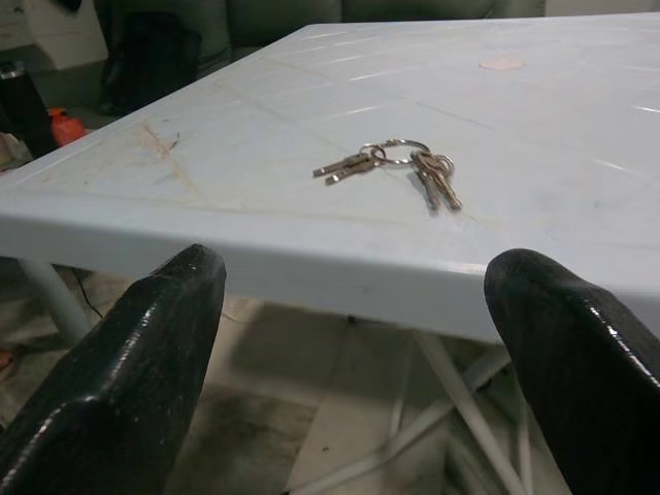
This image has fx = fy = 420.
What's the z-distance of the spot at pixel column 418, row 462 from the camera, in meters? 0.82 meters
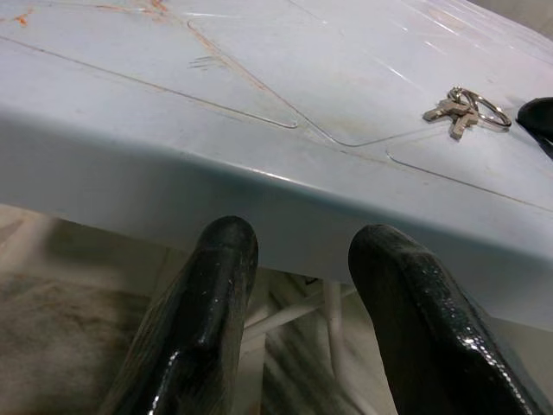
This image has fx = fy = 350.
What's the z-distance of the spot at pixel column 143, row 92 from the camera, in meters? 0.12 meters
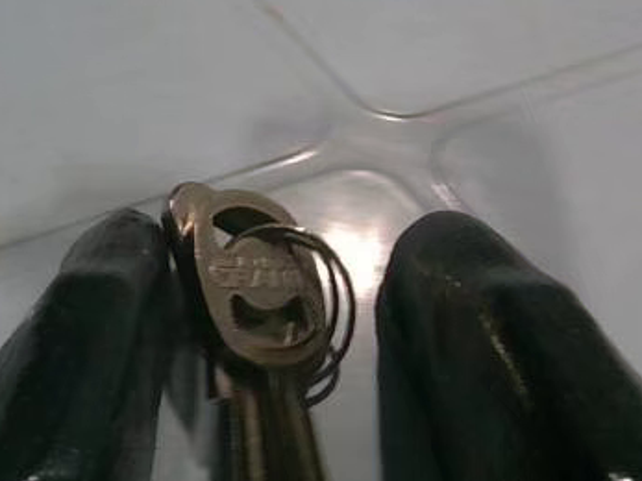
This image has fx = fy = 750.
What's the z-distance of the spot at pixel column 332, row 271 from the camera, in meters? 0.11 meters
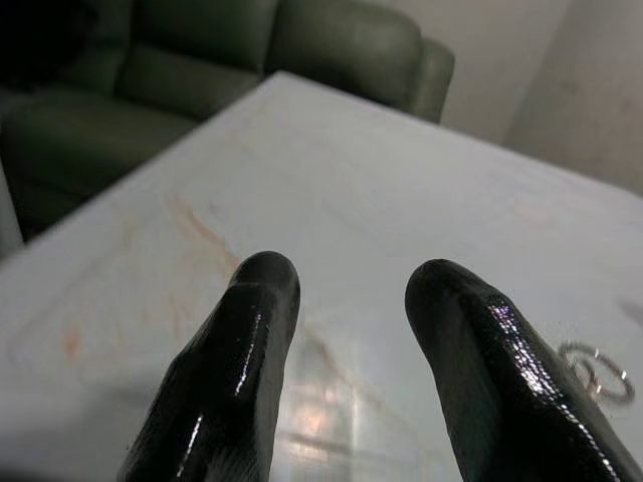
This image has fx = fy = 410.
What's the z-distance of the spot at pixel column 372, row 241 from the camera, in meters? 0.31 meters
